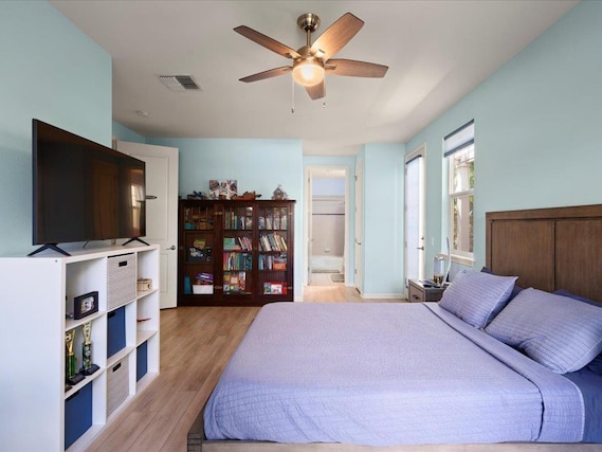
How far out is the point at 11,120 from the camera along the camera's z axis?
1687mm

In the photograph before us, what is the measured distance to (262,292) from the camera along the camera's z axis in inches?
181

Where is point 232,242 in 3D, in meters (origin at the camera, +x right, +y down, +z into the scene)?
(-1.03, 0.26, 4.62)

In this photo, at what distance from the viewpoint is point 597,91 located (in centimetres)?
164

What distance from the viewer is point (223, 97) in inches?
128

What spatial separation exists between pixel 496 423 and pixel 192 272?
425 centimetres

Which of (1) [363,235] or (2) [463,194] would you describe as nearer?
(2) [463,194]

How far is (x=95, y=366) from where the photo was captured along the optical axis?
1.79 metres

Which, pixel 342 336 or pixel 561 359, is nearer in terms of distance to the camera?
pixel 561 359

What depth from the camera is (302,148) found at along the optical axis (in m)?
4.94

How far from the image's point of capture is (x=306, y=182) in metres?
6.02

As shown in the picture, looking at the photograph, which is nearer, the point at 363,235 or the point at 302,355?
the point at 302,355

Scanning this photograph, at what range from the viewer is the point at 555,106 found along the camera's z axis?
1918mm

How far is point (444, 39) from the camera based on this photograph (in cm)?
213

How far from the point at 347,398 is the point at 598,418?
0.98 m

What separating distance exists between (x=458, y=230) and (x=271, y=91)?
8.38ft

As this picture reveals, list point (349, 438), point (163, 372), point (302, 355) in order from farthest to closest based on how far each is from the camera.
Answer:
point (163, 372)
point (302, 355)
point (349, 438)

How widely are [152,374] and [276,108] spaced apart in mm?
2883

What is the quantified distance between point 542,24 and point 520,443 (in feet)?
7.94

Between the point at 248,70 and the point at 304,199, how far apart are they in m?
3.32

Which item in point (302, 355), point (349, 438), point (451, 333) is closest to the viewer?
point (349, 438)

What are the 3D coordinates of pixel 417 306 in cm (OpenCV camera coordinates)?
(94, 64, 239)

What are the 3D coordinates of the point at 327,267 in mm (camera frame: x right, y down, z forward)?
(706, 1085, 7944)
